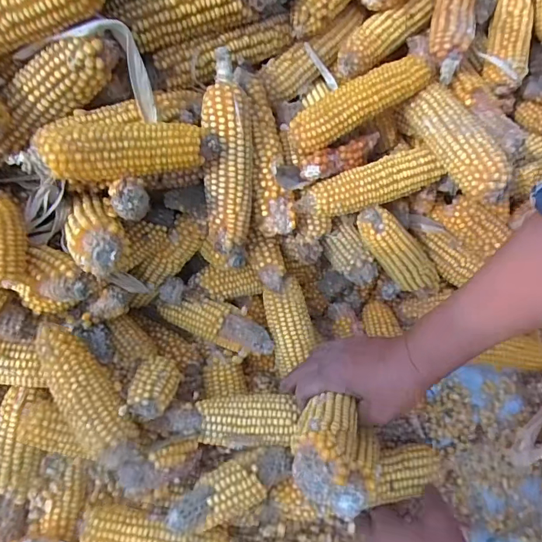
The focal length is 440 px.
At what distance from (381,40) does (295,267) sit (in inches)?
11.18

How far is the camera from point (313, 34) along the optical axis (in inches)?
19.46

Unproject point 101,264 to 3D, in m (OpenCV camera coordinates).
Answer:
(-0.140, -0.006, 0.363)

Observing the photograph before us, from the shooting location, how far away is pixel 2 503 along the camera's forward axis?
1.370 ft

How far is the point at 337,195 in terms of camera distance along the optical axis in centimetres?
45.5

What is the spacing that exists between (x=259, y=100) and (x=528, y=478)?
515mm

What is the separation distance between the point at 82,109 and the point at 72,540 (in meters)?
0.407

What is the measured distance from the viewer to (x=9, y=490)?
1.371 ft

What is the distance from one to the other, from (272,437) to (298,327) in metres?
0.125

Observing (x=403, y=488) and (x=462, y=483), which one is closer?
(x=403, y=488)

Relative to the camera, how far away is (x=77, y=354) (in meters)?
0.407

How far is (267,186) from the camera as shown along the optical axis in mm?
460

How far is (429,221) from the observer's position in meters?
0.595

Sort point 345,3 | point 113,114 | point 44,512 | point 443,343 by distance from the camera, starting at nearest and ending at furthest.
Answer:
point 443,343 → point 113,114 → point 44,512 → point 345,3

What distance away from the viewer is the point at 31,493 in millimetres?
429

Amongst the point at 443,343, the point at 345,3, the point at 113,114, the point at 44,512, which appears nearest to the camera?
the point at 443,343

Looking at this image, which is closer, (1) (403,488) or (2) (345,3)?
(1) (403,488)

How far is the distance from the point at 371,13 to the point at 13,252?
46.1 centimetres

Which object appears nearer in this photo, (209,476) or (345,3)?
(209,476)

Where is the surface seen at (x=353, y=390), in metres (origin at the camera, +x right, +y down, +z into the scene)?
(0.075, 0.109, 0.403)

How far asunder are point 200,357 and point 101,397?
0.491ft

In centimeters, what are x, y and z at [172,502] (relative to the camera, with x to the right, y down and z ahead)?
(-9.7, 22.7, 43.2)

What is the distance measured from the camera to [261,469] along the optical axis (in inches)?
16.17
